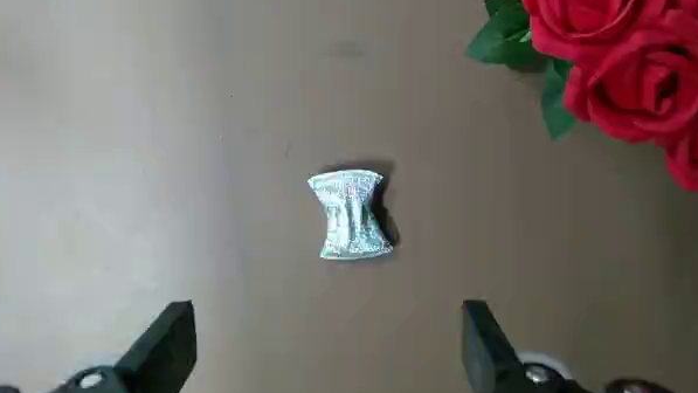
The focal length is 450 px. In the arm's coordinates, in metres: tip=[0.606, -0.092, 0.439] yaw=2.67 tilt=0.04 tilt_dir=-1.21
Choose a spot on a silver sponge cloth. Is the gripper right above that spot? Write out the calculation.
Silver sponge cloth: pixel (350, 213)
Going straight down, the gripper lands at: (361, 159)
Offset right in the picture: about -0.014 m
Offset up in the picture: about -0.067 m
Picture right, in the arm's axes = (cos(yaw), sin(yaw)) = (cos(2.67), sin(2.67)) = (-0.891, 0.454)
Picture up, in the arm's axes = (-sin(yaw), cos(yaw)) = (-0.454, -0.891)
Move = offset right * picture right + offset up * picture up = -0.014 * (-0.891, 0.454) + (-0.067) * (-0.454, -0.891) = (0.043, 0.053) m
Goal = tip + move = (0.606, -0.092) + (0.043, 0.053) = (0.649, -0.039) m
Length of the move = sqrt(0.043^2 + 0.053^2) = 0.068 m
Lined up (within 0.02 m)? 0.068 >= 0.02, so no
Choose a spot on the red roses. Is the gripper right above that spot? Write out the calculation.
Red roses: pixel (636, 40)
Going straight down, the gripper lands at: (361, 159)
Offset right in the picture: about 0.141 m
Offset up in the picture: about 0.099 m
Picture right, in the arm's axes = (cos(yaw), sin(yaw)) = (cos(2.67), sin(2.67)) = (-0.891, 0.454)
Picture up, in the arm's axes = (-sin(yaw), cos(yaw)) = (-0.454, -0.891)
Move = offset right * picture right + offset up * picture up = 0.141 * (-0.891, 0.454) + 0.099 * (-0.454, -0.891) = (-0.171, -0.024) m
Goal = tip + move = (0.606, -0.092) + (-0.171, -0.024) = (0.435, -0.116) m
Length of the move = sqrt((-0.171)^2 + (-0.024)^2) = 0.173 m
Lined up (within 0.02 m)? 0.173 >= 0.02, so no
